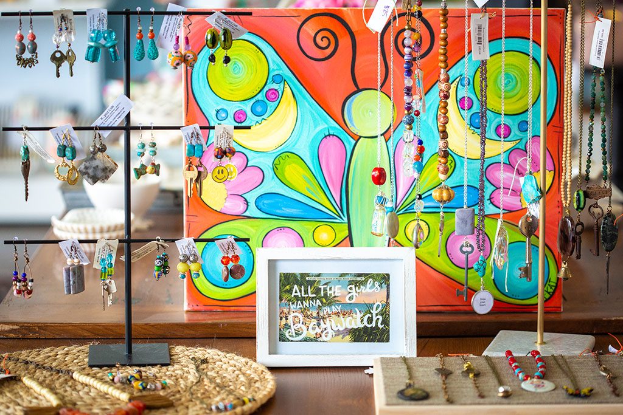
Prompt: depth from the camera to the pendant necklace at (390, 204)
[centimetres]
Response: 150.3

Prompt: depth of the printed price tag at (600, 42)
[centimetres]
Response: 148.0

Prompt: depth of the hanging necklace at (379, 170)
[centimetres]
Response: 151.1

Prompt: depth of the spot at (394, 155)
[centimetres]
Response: 158.0

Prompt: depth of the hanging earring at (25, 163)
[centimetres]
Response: 141.7

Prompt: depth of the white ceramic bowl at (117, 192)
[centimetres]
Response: 211.2

